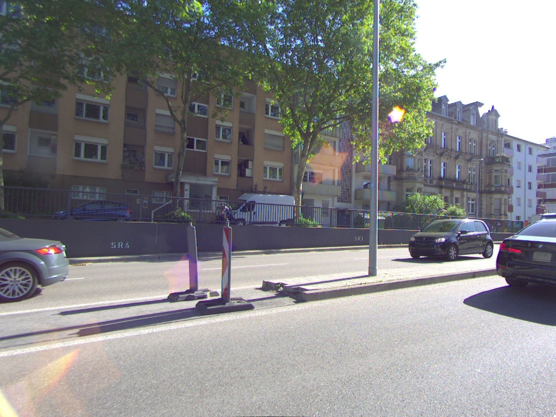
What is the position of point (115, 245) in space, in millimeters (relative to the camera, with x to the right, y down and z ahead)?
(-5911, 1278, 12285)

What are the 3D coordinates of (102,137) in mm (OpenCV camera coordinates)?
(-12520, -4854, 24156)

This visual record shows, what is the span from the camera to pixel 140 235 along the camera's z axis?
41.9 feet

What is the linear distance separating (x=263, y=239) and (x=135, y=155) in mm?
16399

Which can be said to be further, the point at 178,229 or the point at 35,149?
the point at 35,149

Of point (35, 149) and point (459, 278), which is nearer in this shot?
point (459, 278)

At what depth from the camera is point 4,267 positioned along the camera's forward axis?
559cm

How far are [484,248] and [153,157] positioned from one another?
957 inches

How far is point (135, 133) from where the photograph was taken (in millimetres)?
25345

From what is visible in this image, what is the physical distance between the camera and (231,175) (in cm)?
2934

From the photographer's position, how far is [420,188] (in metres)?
39.4

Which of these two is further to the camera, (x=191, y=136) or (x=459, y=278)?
(x=191, y=136)

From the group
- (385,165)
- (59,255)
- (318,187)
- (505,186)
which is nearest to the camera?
(59,255)

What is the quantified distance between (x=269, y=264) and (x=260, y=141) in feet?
70.9

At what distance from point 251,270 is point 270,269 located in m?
0.53

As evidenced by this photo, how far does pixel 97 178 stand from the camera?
24027mm

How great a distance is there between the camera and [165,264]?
35.0 ft

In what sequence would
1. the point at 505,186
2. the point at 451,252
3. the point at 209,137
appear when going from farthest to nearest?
the point at 505,186
the point at 209,137
the point at 451,252

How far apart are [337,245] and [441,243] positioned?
547 cm

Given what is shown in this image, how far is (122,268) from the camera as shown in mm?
9651

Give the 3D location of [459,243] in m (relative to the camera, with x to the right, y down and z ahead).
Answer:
(6.61, 1.23, 12.56)

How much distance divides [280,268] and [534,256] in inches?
223

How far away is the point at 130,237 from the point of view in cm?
1262
